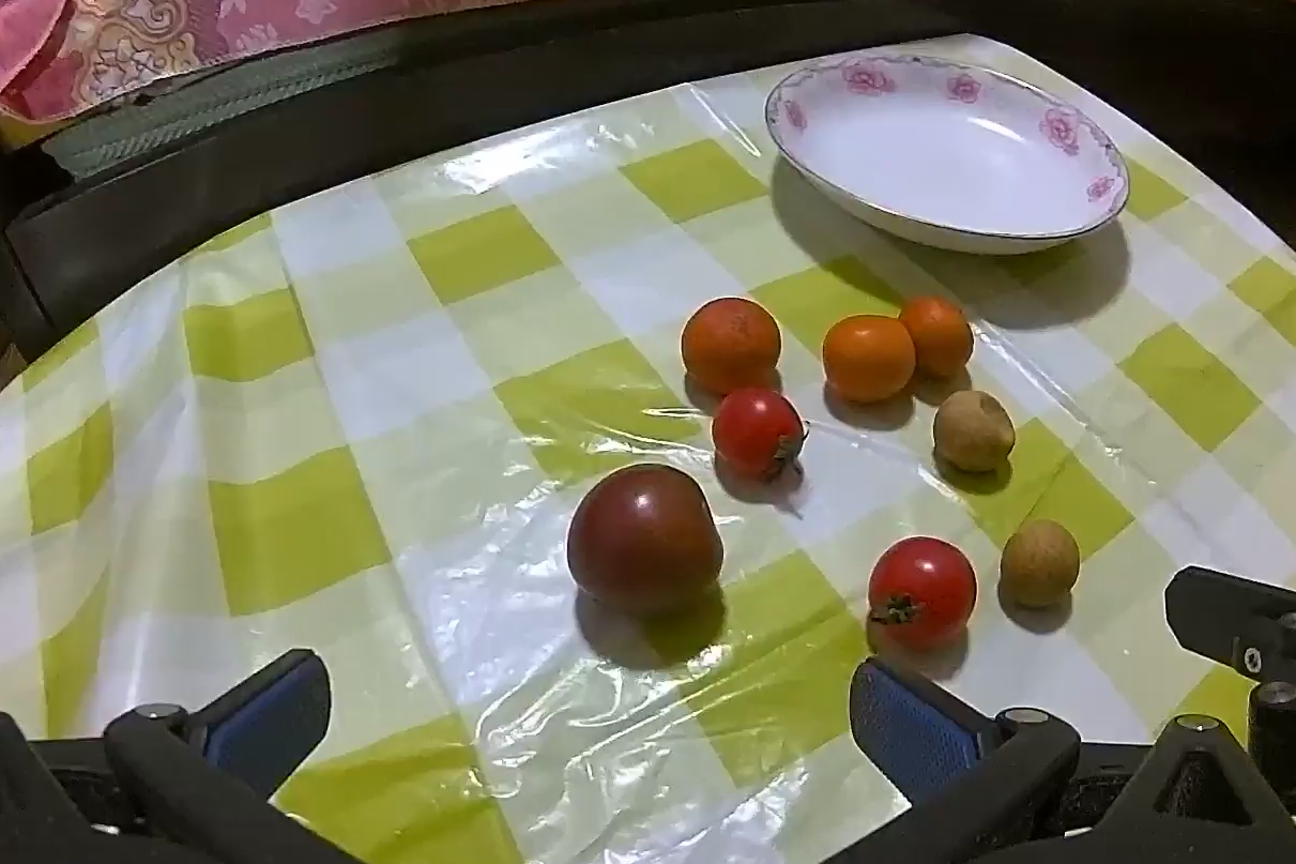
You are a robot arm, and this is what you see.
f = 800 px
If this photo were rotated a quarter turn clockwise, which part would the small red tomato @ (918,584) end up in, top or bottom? Bottom
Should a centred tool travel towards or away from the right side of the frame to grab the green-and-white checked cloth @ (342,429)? Away from
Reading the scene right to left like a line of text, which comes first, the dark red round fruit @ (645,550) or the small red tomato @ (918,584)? The small red tomato
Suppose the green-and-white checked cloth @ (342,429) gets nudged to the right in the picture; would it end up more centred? Yes
